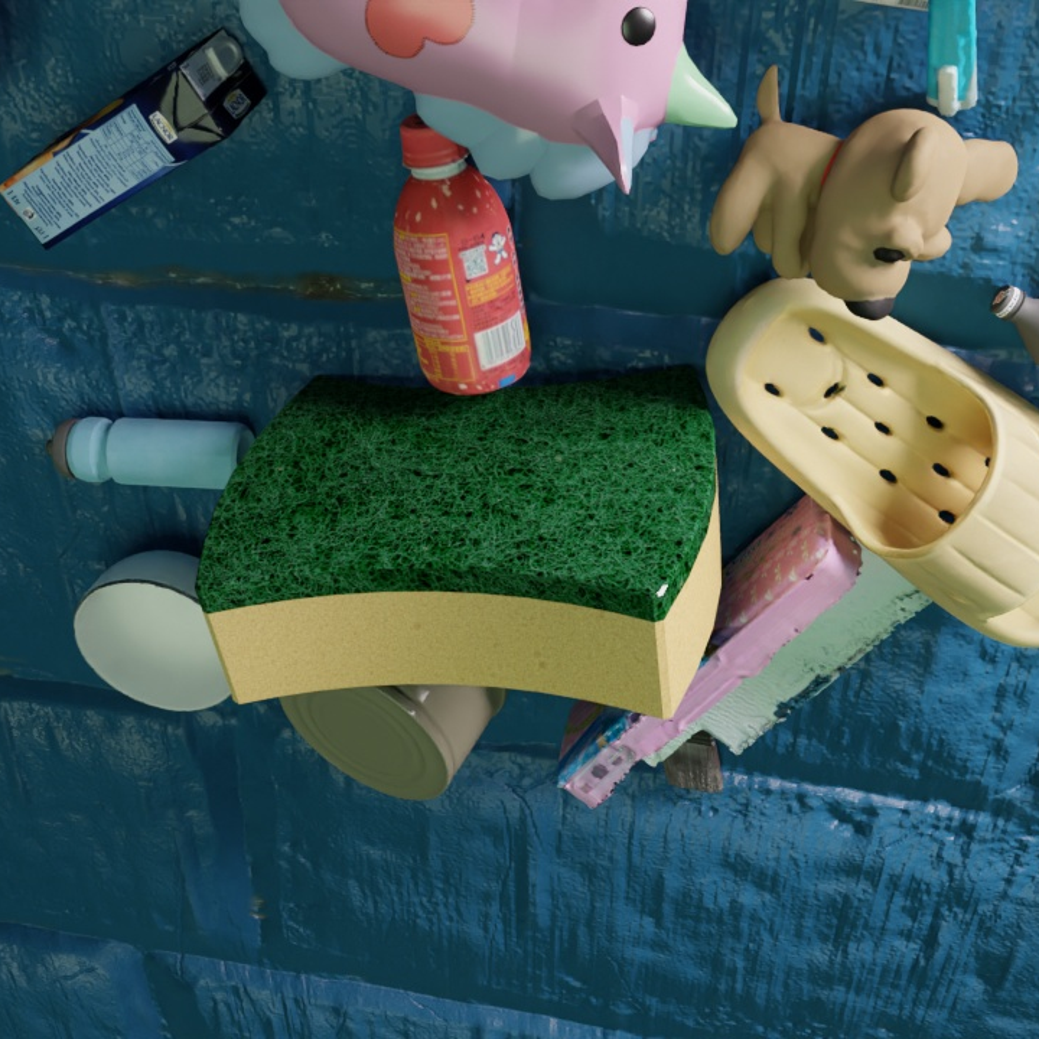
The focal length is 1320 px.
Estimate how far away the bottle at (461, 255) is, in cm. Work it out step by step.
Edges: (415, 115), (467, 395)
True span ≈ 14.3 cm
Span in the image = sqrt((467 - 415)^2 + (395 - 115)^2) = 285 px
Distance from the camera = focal length * true span / span in the image = 1320 * 14.3 / 285 = 66.2 cm
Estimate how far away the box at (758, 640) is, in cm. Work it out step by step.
Edges: (562, 789), (865, 552)
True span ≈ 22.5 cm
Span in the image = sqrt((865 - 562)^2 + (789 - 552)^2) = 385 px
Distance from the camera = focal length * true span / span in the image = 1320 * 22.5 / 385 = 77.1 cm
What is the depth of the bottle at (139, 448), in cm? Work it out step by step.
Edges: (49, 447), (242, 456)
True span ≈ 11.6 cm
Span in the image = sqrt((242 - 49)^2 + (456 - 447)^2) = 193 px
Distance from the camera = focal length * true span / span in the image = 1320 * 11.6 / 193 = 79.3 cm
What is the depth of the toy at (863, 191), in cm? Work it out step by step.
Edges: (758, 86), (1011, 187)
True span ≈ 12.3 cm
Span in the image = sqrt((1011 - 758)^2 + (187 - 86)^2) = 272 px
Distance from the camera = focal length * true span / span in the image = 1320 * 12.3 / 272 = 59.7 cm
